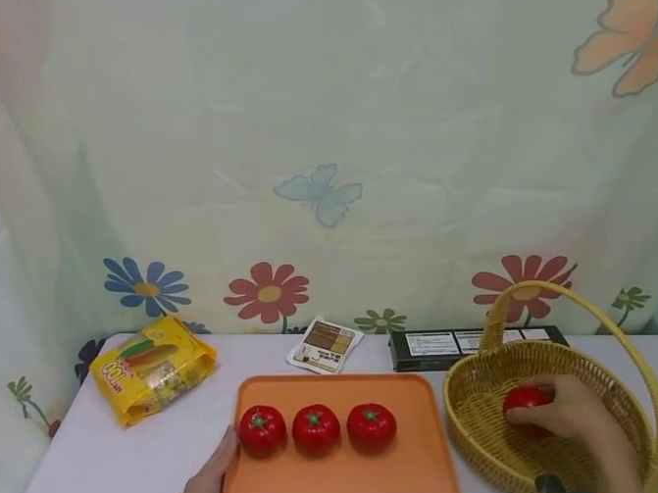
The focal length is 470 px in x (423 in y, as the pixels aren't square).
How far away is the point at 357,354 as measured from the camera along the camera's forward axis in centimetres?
82.6

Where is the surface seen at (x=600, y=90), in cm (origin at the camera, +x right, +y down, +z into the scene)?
(33.1, -21.2, 58.0)

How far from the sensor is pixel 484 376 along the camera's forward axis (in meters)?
0.74

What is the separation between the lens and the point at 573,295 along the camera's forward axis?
0.53 meters

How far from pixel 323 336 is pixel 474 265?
0.29 metres

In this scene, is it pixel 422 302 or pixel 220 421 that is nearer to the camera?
pixel 220 421

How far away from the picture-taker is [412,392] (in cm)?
75.5

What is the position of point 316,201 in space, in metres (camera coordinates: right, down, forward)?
(-0.019, -0.073, 0.684)

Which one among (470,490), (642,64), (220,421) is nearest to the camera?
(642,64)

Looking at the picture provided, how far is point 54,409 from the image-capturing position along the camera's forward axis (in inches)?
29.90

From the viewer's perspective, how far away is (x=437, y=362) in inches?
31.03

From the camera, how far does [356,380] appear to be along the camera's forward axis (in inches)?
30.70

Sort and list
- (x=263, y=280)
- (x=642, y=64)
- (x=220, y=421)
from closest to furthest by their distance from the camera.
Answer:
(x=642, y=64) < (x=220, y=421) < (x=263, y=280)

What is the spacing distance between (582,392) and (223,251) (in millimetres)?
521

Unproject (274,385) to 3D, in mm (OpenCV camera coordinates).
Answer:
(-89, 250, 768)

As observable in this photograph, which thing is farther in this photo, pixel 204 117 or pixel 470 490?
pixel 470 490

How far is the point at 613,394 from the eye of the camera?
2.248ft

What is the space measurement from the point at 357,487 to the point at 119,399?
1.248 feet

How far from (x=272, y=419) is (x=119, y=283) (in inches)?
14.46

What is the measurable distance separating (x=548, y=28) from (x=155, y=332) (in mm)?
755

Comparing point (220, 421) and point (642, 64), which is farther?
point (220, 421)

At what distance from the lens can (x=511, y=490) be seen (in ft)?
2.04

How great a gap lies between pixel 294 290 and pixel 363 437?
0.29 meters
